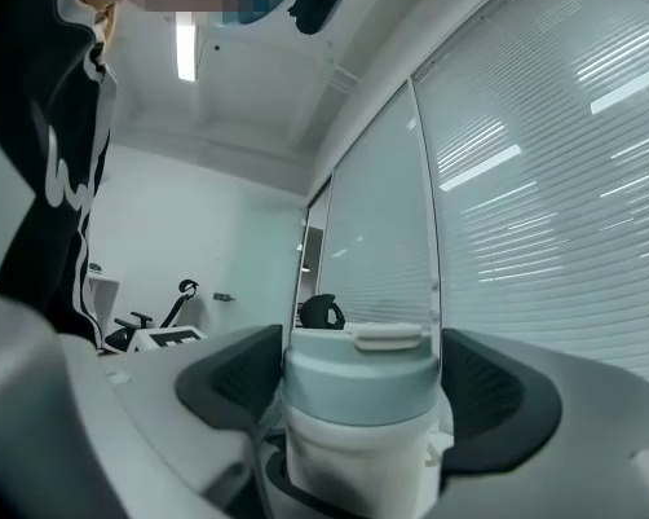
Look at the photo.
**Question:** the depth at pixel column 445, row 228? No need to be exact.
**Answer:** It's roughly 56cm from the lens.

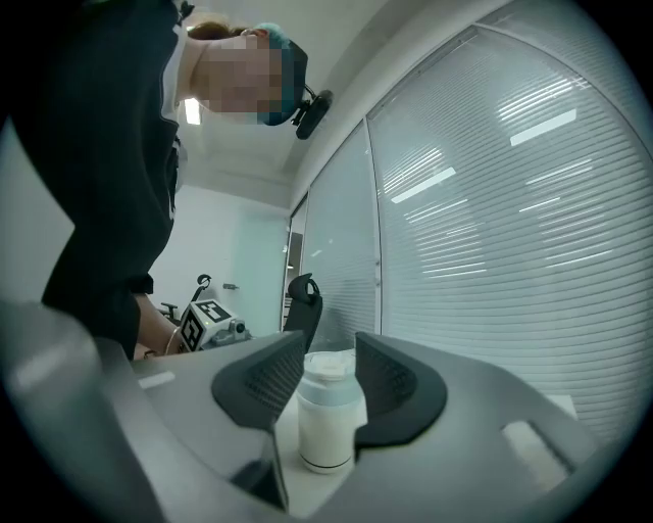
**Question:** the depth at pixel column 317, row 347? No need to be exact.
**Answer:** It's roughly 109cm from the lens.

